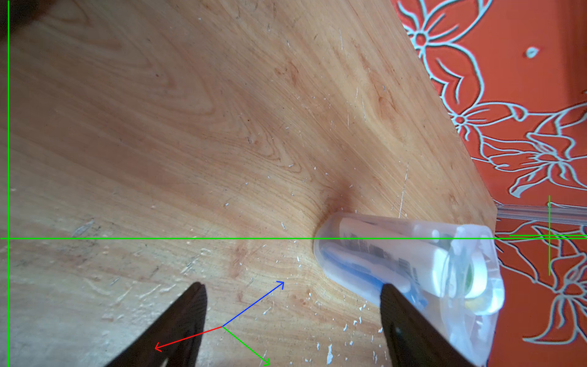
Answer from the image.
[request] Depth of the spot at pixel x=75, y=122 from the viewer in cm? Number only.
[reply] 12
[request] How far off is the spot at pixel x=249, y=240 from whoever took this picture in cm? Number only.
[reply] 19
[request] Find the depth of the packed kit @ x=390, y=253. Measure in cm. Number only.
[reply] 17
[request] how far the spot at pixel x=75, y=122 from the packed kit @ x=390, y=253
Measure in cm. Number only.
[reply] 23
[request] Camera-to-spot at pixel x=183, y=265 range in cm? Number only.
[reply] 16
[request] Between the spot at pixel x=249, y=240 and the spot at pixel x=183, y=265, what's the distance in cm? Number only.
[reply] 5
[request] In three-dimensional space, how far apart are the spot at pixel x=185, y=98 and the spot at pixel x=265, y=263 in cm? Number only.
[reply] 15
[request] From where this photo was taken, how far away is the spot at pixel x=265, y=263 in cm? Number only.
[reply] 19
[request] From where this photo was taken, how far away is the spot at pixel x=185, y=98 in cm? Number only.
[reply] 16
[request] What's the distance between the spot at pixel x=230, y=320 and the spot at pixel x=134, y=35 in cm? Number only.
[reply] 22
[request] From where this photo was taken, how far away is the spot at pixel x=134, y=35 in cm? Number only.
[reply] 14
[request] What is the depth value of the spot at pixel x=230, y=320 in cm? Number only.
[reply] 17
